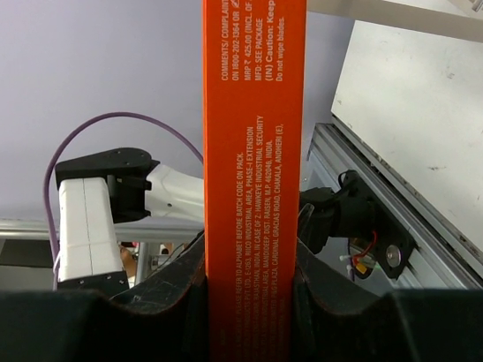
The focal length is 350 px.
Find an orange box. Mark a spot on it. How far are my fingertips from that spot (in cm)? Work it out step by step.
Where the fingertips would meet: pixel (245, 229), depth ≈ 14.9 cm
Orange box: pixel (252, 14), depth ≈ 7.9 cm
Forward = object depth - fingertip depth = 7.9 - 14.9 = -7.0 cm
Right of the fingertips ≈ 0.3 cm
Down from the fingertips ≈ -5.8 cm
Straight-line distance = √(forward² + right² + down²) = √((-7.0)² + 0.3² + (-5.8)²) = 9.1 cm
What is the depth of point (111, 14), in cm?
57.8
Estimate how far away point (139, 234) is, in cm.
77.5
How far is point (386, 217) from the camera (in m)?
0.481
